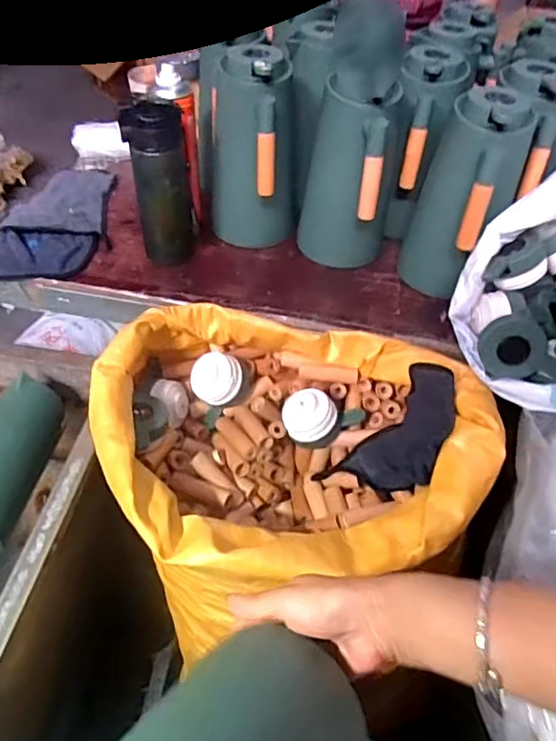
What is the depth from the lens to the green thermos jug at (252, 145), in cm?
76.0
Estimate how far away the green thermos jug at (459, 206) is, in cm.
70.5
